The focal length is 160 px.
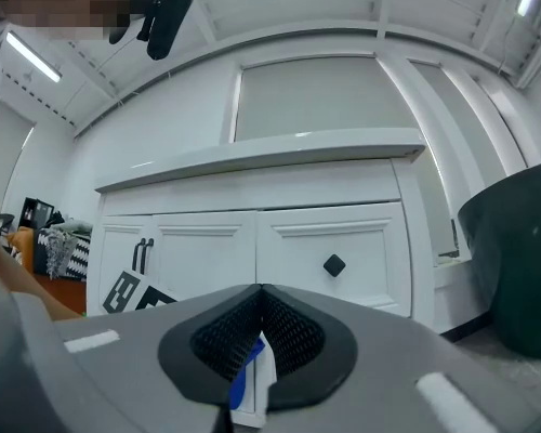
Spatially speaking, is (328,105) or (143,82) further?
(143,82)

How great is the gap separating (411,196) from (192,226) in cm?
47.0

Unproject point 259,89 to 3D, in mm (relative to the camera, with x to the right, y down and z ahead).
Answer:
(-101, -1232, 1311)

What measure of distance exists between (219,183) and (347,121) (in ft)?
3.923

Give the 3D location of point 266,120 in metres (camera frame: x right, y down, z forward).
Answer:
(-0.026, -0.778, 1.195)

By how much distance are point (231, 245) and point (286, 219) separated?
0.121 meters

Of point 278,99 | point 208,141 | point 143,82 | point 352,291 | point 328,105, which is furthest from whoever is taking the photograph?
point 143,82

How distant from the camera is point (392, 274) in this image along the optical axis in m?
0.253

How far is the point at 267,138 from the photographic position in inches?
12.27

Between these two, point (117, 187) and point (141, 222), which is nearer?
point (141, 222)

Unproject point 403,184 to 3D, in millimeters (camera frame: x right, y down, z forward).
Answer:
(272, -60, 280)

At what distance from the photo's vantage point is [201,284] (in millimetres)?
314

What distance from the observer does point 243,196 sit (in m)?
0.337

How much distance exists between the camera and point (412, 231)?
258 mm

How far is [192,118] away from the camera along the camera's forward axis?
1134 mm

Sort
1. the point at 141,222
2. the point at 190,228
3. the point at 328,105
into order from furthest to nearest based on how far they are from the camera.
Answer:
1. the point at 328,105
2. the point at 141,222
3. the point at 190,228

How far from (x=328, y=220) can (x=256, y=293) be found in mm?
223

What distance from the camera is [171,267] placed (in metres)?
0.335

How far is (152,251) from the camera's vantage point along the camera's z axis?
350 mm

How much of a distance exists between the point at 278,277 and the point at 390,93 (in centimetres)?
179.5

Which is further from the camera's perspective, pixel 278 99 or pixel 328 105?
pixel 278 99

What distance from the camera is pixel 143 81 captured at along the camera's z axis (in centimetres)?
143.0

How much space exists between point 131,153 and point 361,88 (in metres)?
2.290
